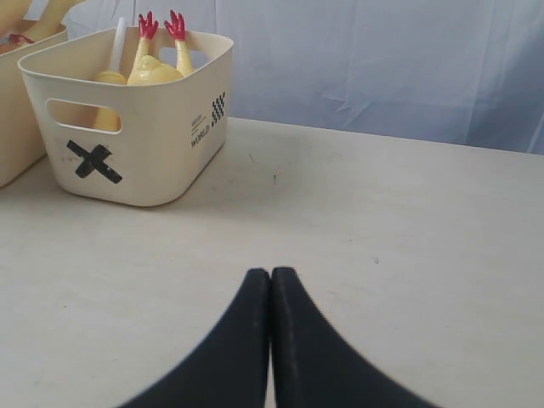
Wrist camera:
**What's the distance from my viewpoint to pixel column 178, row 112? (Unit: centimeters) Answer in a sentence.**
Pixel column 178, row 112 sits 42.2 centimeters from the camera.

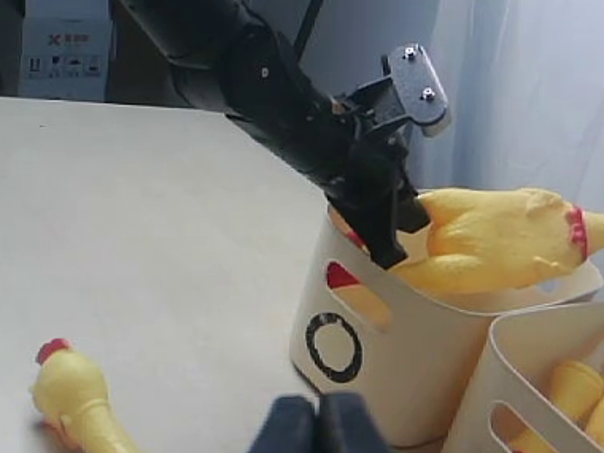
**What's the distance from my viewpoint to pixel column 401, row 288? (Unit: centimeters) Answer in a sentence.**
Pixel column 401, row 288 sits 56.8 centimeters from the camera.

